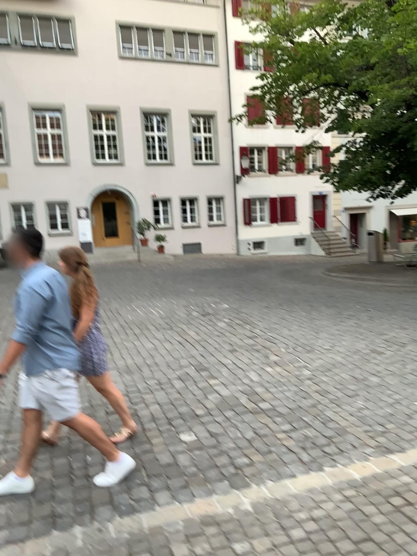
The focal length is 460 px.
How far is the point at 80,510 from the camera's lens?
116 inches

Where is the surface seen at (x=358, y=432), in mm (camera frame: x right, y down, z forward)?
(1234, 1291, 3842)

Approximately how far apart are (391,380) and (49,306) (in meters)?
3.67

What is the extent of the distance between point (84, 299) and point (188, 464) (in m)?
1.47

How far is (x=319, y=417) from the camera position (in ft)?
13.6

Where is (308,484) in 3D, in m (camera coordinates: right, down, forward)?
(0.67, 1.41, 3.15)

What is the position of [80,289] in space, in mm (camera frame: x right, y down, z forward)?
(-996, 97, 3580)

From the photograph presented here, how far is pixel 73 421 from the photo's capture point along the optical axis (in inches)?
125

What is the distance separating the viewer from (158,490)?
3137mm

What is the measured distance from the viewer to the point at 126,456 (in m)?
3.49

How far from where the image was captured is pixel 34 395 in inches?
120

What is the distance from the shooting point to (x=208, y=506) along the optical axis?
2951mm

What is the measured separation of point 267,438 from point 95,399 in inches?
71.5

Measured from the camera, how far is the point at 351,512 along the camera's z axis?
2836 mm

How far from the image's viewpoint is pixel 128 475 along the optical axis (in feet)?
10.8
